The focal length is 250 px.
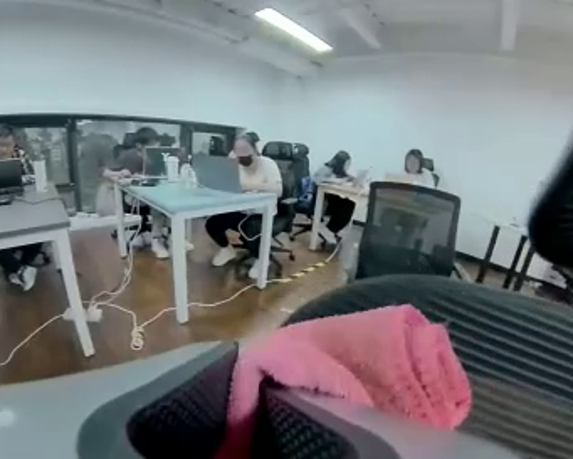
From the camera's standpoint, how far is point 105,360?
3.311ft

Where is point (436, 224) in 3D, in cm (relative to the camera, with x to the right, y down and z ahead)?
(76.1, -2.2, 122.2)

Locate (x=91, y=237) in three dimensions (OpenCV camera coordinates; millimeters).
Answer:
(-2039, 103, 2198)

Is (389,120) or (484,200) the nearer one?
(484,200)

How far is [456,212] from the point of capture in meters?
1.19

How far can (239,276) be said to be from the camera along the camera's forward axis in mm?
2063

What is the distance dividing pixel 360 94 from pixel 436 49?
1204mm

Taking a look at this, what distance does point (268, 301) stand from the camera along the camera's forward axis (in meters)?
1.81

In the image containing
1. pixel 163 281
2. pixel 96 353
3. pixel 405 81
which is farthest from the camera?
pixel 405 81

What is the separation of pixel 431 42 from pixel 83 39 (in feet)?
13.74

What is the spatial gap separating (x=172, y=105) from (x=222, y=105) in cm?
80.9

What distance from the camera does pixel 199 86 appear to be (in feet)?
10.07

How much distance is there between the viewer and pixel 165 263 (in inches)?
81.08

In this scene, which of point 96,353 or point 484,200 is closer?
point 96,353

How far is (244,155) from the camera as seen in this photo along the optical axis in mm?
1822

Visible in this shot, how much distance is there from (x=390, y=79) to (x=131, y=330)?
400.7 centimetres

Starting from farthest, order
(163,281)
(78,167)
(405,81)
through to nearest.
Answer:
(405,81)
(78,167)
(163,281)

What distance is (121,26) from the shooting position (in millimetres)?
2042

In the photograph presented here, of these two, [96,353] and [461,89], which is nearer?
[96,353]

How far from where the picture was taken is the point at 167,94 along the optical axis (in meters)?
2.79

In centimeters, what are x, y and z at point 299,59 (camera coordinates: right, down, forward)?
(27.8, -266.0, 355.3)

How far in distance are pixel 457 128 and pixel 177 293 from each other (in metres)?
3.48

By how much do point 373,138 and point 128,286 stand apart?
3.45 meters
